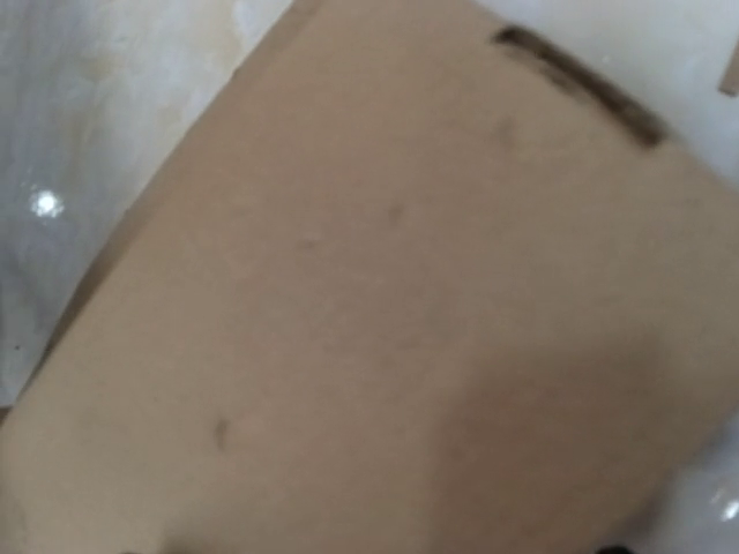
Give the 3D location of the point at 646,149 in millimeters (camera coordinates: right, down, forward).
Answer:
(36, -16, 70)

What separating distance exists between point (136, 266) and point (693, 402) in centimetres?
9.1

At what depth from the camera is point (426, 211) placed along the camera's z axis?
3.17 inches

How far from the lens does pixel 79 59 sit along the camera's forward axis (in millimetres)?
216

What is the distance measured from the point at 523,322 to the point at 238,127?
5.8 cm

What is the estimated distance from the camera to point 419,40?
8.5cm

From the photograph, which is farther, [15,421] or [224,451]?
[15,421]

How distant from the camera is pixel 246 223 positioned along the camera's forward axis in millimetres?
93

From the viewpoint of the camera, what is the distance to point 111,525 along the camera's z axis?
0.323 feet

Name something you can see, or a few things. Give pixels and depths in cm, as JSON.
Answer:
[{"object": "box", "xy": [381, 313], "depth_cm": 8.1}]

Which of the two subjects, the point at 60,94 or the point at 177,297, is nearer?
the point at 177,297

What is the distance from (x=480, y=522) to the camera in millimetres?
71

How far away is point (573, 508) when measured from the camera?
67 mm

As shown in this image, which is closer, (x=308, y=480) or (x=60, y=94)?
(x=308, y=480)

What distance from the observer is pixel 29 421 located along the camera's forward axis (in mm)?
113

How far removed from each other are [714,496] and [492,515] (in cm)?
6.8

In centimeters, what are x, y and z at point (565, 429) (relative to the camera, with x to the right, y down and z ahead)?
(2.5, 1.9, 6.9)
